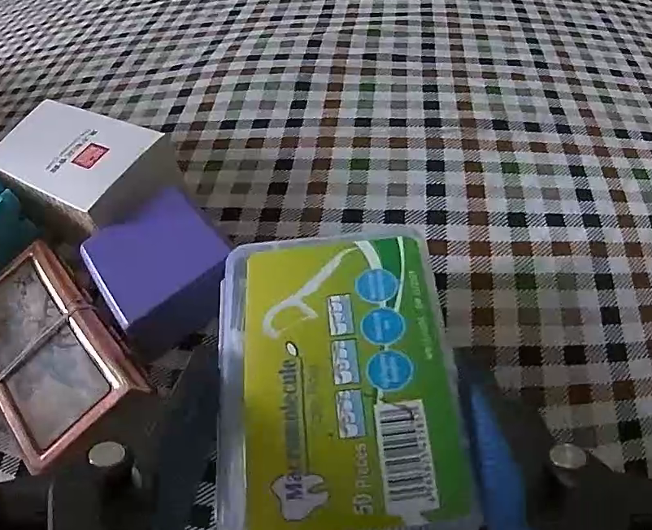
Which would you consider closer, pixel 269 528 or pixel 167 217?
pixel 269 528

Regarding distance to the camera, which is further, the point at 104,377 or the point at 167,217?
the point at 167,217

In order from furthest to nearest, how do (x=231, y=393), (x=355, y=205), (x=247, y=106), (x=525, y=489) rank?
(x=247, y=106), (x=355, y=205), (x=231, y=393), (x=525, y=489)

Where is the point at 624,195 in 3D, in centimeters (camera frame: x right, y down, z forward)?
(10.3, -2.2, 14.9)

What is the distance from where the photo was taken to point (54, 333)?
119mm

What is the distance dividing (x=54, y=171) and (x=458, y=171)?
13.5 cm

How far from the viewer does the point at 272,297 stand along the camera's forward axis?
0.111m

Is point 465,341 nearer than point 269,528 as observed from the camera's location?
No

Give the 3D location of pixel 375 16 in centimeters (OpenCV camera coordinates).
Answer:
(2.5, -12.7, 23.2)

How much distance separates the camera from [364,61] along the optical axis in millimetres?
205

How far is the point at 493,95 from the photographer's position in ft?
0.608

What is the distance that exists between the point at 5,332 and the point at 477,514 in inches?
5.03

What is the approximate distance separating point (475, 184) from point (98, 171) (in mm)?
122

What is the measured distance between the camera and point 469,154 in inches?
6.53

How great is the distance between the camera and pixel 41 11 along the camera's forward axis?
0.306 metres

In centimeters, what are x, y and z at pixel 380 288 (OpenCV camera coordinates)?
(1.2, 0.5, 11.0)

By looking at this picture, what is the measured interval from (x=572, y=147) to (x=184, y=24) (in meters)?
0.211

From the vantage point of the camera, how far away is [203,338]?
13.1 centimetres

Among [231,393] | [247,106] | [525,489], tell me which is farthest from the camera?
[247,106]

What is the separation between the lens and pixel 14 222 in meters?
0.138

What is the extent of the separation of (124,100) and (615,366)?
22.0 cm

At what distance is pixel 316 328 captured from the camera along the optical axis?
106 mm

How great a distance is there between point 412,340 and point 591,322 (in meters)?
0.059
